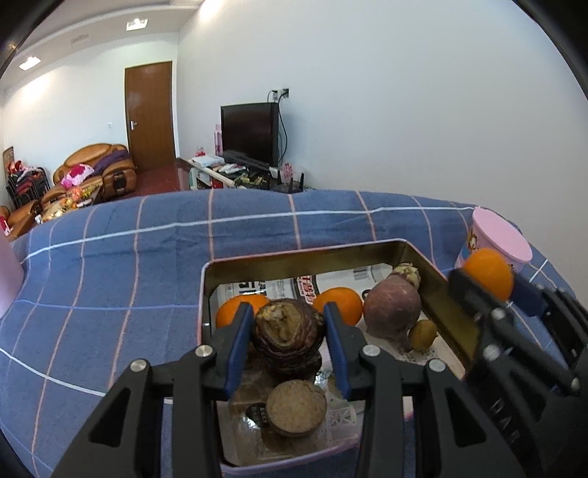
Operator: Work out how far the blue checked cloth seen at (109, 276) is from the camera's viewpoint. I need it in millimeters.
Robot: 195 mm.
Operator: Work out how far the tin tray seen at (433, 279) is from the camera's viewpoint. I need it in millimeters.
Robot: 178 mm.
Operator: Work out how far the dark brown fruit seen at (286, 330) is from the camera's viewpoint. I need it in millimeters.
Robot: 101 mm.
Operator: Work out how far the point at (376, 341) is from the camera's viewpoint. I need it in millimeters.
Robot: 164 mm.
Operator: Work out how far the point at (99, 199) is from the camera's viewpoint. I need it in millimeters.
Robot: 1452 mm.
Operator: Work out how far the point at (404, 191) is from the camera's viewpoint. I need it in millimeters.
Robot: 945 mm.
